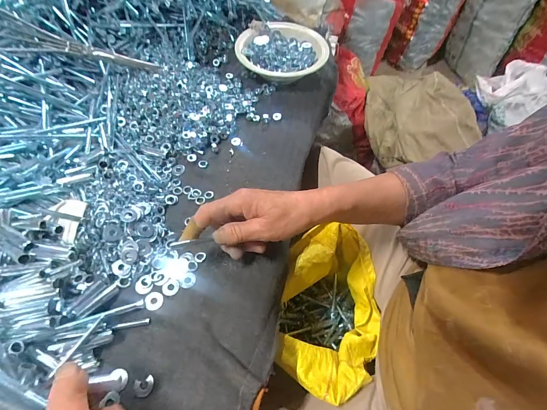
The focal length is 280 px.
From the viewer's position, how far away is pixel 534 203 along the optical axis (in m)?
0.206

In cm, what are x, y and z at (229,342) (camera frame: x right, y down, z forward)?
(-4.6, 14.2, 29.4)

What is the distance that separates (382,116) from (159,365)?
29.75 inches

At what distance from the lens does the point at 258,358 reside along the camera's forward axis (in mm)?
289

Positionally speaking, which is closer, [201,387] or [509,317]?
[509,317]

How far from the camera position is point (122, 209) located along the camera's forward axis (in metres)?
0.349

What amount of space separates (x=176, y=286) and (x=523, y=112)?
36.55 inches

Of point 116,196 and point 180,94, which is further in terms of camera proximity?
point 180,94

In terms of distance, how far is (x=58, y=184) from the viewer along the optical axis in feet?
1.187

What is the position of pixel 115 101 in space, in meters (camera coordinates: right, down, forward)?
(-0.256, -0.167, 0.460)

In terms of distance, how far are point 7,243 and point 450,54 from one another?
6.338 ft

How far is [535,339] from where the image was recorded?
18.1cm

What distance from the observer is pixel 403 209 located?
34.2 centimetres

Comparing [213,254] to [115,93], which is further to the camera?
[115,93]

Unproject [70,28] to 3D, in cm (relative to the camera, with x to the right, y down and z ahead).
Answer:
(-36.7, -31.9, 51.4)

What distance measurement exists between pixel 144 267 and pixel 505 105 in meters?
0.908

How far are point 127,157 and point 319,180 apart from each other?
32.3 cm

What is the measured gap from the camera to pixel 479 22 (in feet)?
4.600

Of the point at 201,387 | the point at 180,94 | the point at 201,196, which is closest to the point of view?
the point at 201,387

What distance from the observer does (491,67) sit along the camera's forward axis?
147.2 centimetres

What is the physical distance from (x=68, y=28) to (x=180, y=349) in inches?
23.18

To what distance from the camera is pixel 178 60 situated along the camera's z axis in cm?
53.9

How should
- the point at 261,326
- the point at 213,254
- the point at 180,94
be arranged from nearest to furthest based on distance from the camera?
the point at 261,326
the point at 213,254
the point at 180,94
